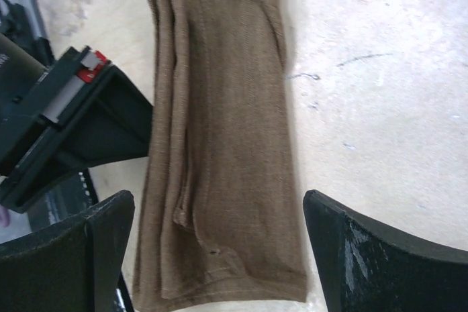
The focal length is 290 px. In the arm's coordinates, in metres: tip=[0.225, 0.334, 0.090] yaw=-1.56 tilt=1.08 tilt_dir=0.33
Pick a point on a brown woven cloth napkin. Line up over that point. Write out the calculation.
Brown woven cloth napkin: at (219, 251)
Where the gripper would land: (268, 195)
Gap right in the image ≈ -0.037 m
Gap up in the image ≈ -0.043 m
Image right, in the arm's axes = (cos(yaw), sin(yaw)) = (cos(-1.56), sin(-1.56)) = (0.011, -1.000)
Image up, in the arm's axes = (-sin(yaw), cos(yaw)) = (1.000, 0.011)
Move = gap right × image right + gap up × image up = -0.037 × (0.011, -1.000) + (-0.043) × (1.000, 0.011) = (-0.043, 0.037) m
New position = tip + move = (0.225, 0.334) + (-0.043, 0.037) = (0.182, 0.371) m
Length of the move = √((-0.043)² + 0.037²) = 0.057 m
Lined up before the move (within 0.02 m)? 0.057 ≥ 0.02, so no
